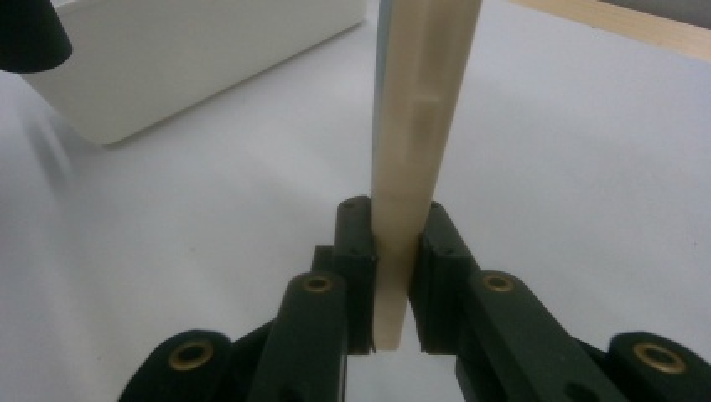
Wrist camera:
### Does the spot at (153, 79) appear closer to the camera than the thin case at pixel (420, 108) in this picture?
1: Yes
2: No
2

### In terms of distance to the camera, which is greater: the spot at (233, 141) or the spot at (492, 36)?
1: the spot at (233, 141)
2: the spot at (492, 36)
2

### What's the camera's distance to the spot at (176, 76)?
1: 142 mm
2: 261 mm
2

